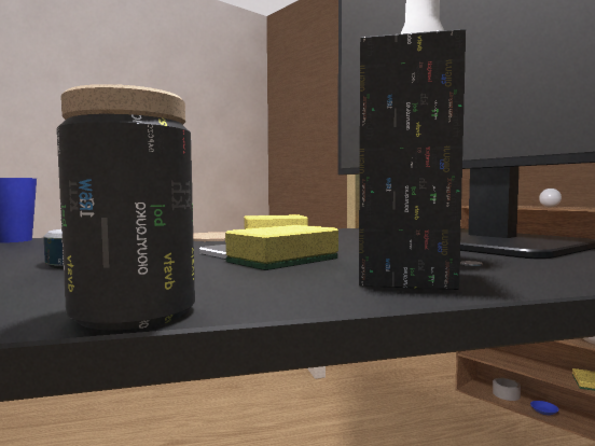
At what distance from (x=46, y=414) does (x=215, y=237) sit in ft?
4.506

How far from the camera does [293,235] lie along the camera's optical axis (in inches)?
16.69

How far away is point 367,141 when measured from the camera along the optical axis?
0.327 m

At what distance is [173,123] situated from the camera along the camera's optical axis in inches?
9.38

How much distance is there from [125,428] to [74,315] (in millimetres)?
1470

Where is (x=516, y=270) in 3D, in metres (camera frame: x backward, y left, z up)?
(-0.399, -0.200, -0.044)

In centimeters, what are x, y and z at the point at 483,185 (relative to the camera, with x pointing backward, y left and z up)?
(-59.6, -25.4, 5.1)

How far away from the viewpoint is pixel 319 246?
450mm

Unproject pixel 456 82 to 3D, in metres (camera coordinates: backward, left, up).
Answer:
(-0.314, -0.114, 0.101)

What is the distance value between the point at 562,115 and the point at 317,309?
417 mm

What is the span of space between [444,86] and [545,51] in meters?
0.294

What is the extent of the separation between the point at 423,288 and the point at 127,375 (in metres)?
0.215

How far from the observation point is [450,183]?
32.0 cm

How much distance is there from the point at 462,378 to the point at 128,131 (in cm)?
187.1

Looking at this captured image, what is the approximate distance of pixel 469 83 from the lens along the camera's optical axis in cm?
59.4

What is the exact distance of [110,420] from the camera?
150.3 cm

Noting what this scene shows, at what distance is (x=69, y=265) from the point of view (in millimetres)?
229

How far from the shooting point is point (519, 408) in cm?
160.2
